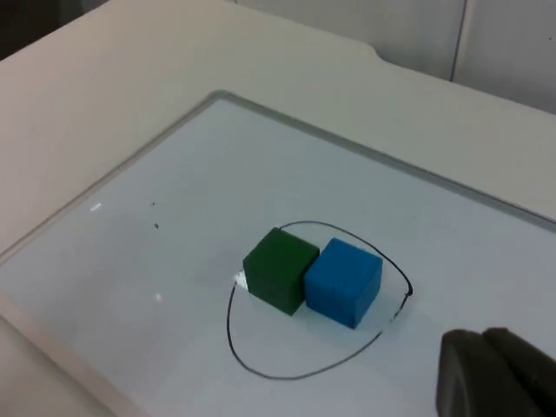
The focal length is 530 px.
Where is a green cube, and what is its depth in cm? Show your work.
Position in the image: (276, 265)
Opposite edges: (264, 300), (294, 236)
Apparent size = √((294 - 264)² + (300 - 236)²) = 71 px
True size ≈ 6.4 cm
Depth = focal length · true size / apparent size = 530 · 6.4 / 71 = 47.8 cm
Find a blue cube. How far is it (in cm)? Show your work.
Position in the image: (342, 280)
Opposite edges: (325, 315), (358, 248)
Apparent size = √((358 - 325)² + (315 - 248)²) = 75 px
True size ≈ 6.6 cm
Depth = focal length · true size / apparent size = 530 · 6.6 / 75 = 46.6 cm
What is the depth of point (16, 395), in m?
0.450
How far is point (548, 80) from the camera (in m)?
0.662
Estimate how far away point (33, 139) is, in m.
0.685
